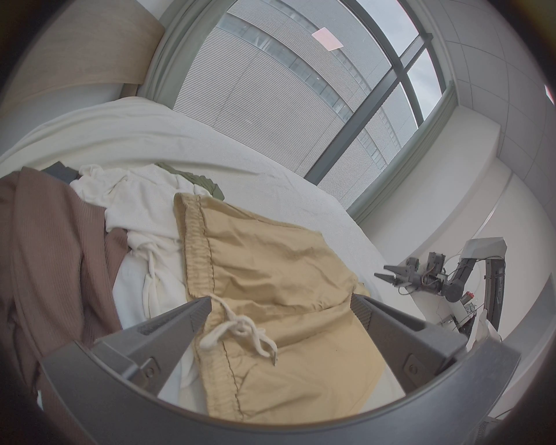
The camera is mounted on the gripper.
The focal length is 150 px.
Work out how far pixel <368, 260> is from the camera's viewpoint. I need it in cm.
70.0cm
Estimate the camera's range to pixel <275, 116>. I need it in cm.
107.0cm
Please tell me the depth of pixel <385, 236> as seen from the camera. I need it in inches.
67.8in
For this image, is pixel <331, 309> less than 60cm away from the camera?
Yes
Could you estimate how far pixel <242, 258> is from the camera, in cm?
19.0cm
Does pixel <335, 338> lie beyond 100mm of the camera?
Yes
